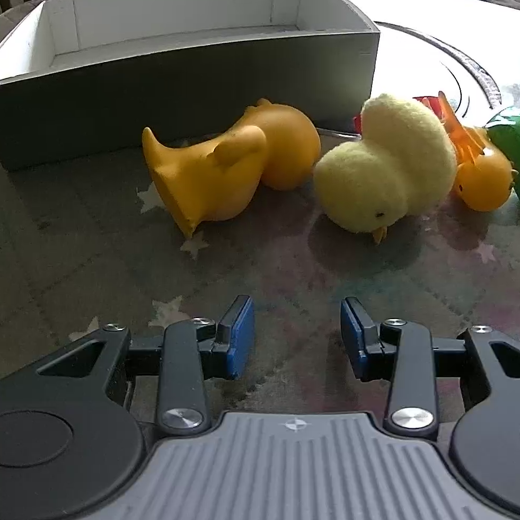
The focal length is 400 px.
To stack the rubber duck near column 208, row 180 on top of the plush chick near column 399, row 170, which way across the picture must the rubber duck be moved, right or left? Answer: Right.
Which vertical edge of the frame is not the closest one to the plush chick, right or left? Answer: Left.
